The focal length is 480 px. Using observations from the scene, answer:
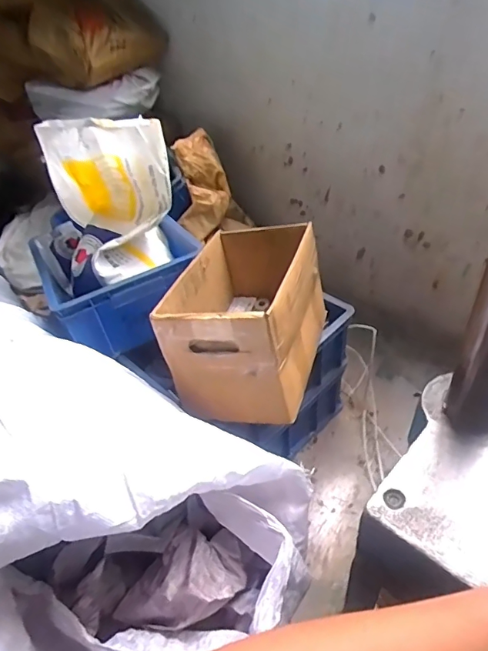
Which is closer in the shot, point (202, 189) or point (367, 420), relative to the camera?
point (367, 420)

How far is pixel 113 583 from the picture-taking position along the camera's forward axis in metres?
0.612

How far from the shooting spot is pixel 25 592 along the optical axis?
1.939ft

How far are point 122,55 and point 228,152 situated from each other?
384 mm

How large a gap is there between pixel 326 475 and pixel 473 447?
0.496 m

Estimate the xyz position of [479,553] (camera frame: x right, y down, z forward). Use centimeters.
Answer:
(22.0, 21.3, 45.0)

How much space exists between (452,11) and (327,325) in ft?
2.053

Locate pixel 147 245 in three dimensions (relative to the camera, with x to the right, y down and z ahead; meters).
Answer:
(-0.194, -0.160, 0.969)

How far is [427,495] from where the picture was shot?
0.499 meters

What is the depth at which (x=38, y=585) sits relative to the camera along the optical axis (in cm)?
60.6

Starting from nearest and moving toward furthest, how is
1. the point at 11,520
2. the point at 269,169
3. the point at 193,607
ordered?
the point at 11,520
the point at 193,607
the point at 269,169

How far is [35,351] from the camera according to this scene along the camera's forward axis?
77.1 cm

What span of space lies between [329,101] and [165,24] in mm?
542

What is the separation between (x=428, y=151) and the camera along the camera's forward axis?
3.406 feet

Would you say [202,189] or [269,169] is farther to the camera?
[269,169]

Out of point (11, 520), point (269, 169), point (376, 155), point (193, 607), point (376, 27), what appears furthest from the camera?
point (269, 169)

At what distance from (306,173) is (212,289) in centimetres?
57.3

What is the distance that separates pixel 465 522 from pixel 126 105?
3.993ft

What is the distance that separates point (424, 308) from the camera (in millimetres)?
1230

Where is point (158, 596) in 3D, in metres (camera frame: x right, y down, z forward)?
(-0.102, 0.325, 0.577)

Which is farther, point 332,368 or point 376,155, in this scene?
point 376,155

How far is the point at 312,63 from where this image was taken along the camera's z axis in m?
1.106

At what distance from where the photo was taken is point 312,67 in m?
1.111
